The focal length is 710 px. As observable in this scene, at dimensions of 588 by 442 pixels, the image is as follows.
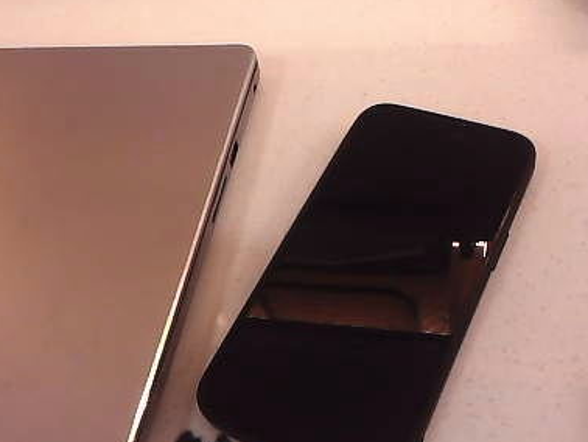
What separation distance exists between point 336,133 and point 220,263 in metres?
0.09

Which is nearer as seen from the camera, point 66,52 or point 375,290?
point 375,290

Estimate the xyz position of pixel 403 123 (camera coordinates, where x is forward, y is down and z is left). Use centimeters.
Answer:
(31.7, -4.4, -4.9)

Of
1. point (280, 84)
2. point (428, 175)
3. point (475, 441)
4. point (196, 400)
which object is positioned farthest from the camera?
point (280, 84)

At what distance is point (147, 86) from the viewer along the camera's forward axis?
13.77 inches

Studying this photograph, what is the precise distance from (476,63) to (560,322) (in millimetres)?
144

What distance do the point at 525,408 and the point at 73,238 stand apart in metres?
0.19

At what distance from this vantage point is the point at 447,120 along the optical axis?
0.31 m

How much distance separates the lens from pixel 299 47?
0.38m

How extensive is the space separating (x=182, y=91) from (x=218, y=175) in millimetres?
61

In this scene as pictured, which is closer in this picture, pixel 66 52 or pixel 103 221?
pixel 103 221

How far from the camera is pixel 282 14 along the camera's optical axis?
39.9cm

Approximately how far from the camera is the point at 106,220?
0.984ft

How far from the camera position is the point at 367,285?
0.27m

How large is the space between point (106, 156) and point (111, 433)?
0.436ft

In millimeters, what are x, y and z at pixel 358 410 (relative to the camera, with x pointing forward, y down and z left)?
(244, 64, -22)

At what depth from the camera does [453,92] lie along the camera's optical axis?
340 millimetres

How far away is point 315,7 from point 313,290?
0.19 metres

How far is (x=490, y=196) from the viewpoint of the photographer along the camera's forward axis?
28.6cm

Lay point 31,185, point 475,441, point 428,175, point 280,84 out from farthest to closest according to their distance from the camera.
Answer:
point 280,84, point 31,185, point 428,175, point 475,441

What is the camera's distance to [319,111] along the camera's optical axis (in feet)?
1.14

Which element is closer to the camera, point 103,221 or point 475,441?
point 475,441

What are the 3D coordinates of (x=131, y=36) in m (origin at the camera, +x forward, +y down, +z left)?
(0.412, -0.109, 0.096)
